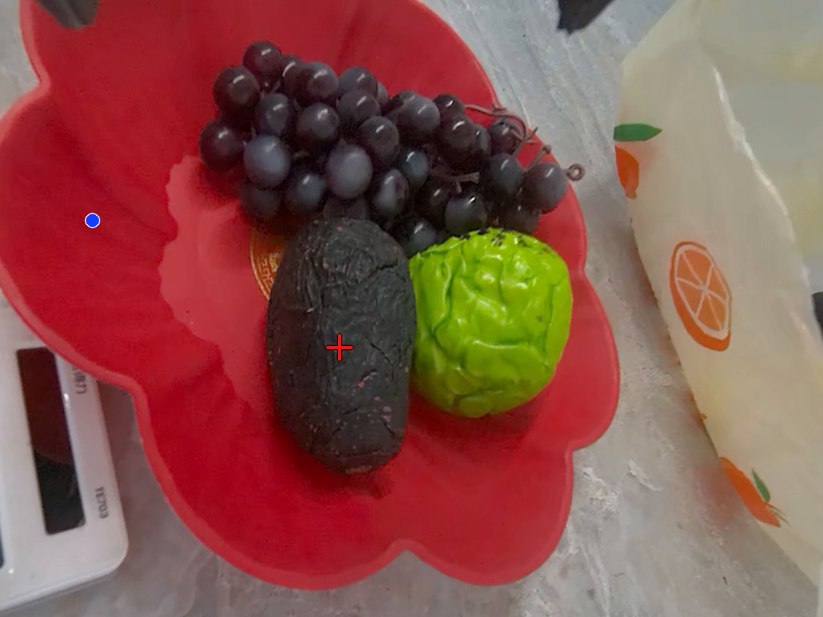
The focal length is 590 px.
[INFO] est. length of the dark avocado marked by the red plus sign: 83 millimetres
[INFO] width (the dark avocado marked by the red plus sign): 51 millimetres
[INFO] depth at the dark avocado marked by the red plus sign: 188 millimetres
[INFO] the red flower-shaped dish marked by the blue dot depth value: 190 millimetres
